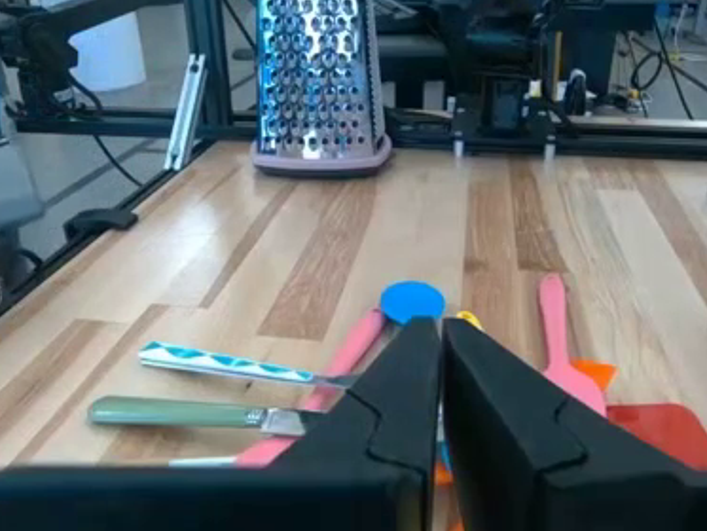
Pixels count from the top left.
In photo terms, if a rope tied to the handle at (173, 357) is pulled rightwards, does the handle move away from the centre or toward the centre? Toward the centre.
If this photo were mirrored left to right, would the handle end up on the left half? No.
